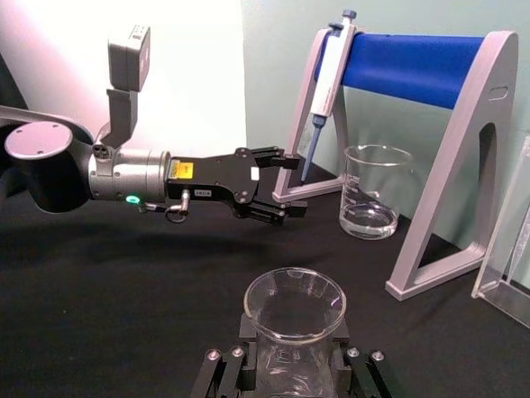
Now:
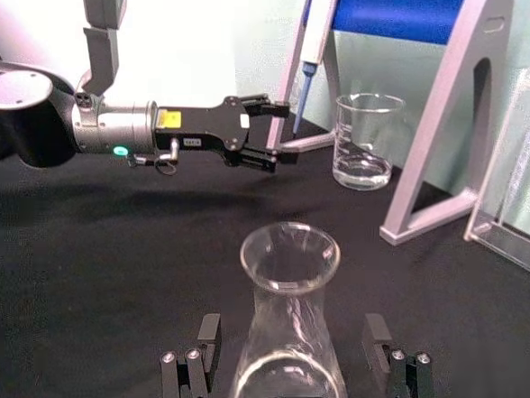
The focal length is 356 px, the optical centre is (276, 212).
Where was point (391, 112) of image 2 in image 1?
[398, 165]
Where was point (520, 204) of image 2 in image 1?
[528, 263]
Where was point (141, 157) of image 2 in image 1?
[151, 204]
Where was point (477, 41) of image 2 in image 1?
[482, 107]
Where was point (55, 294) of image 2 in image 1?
[57, 341]
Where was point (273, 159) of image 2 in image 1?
[281, 213]
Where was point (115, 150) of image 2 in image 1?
[128, 198]
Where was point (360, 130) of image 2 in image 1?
[368, 178]
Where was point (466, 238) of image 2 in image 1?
[473, 296]
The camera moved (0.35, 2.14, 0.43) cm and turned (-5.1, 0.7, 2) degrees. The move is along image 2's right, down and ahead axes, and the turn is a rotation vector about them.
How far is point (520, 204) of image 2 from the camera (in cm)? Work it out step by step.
Same point in image 1: (528, 263)
Lens distortion: small
Corrected for the turn = (528, 263) rotated by (5.1, -0.7, -2) degrees = (521, 222)
Disparity in y = 222 - 204 = 18 px
Pixels from centre = 222 - 212 = 10 px
Depth = (focal length * move down - pixels from centre * move ahead) / disparity = (356 * 2.14 - 10 * 0.43) / 18 = (761.84 - 4.3) / 18 = 757.54 / 18 = 42.1 cm
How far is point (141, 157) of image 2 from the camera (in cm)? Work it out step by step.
Same point in image 1: (151, 204)
Lens distortion: small
Corrected for the turn = (151, 204) rotated by (5.1, -0.7, -2) degrees = (145, 177)
Disparity in y = 177 - 157 = 20 px
Pixels from centre = 177 - 212 = -35 px
Depth = (focal length * move down - pixels from centre * move ahead) / disparity = (356 * 2.14 - (-35) * 0.43) / 20 = (761.84 - (-15.05)) / 20 = 776.89 / 20 = 38.8 cm
